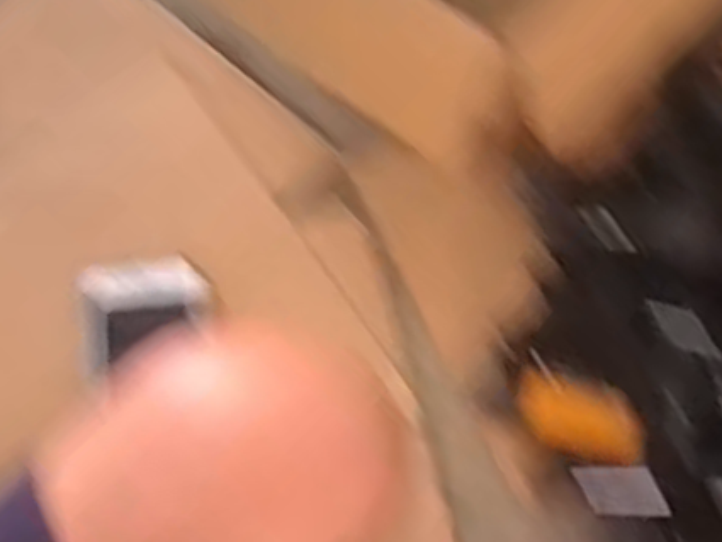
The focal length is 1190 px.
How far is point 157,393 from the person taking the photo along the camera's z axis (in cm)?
39.1

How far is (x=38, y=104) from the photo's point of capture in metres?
0.80

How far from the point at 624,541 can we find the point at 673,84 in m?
0.29

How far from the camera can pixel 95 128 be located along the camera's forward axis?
807mm

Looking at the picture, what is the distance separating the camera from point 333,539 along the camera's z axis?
39.5cm

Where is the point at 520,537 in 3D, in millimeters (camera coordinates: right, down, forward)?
(99, 165, 740)

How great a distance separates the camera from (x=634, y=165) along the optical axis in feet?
2.50

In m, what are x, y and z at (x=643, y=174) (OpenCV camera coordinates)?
(0.182, -0.062, 0.759)

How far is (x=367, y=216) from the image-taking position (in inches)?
31.46

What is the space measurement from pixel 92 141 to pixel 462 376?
0.30 metres

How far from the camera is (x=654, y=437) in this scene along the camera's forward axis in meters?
0.73

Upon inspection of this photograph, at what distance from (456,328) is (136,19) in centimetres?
30.2

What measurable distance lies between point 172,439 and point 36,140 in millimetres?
469

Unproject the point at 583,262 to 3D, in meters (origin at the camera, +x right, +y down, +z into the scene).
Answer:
(0.143, -0.006, 0.762)

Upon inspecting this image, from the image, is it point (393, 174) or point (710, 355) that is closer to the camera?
point (710, 355)

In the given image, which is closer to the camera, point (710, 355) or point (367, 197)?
point (710, 355)

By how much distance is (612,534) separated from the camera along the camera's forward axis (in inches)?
28.66

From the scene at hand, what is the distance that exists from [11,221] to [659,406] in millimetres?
442

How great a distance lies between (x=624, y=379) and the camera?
0.74 meters

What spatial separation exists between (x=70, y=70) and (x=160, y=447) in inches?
18.82

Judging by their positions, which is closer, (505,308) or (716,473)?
(716,473)
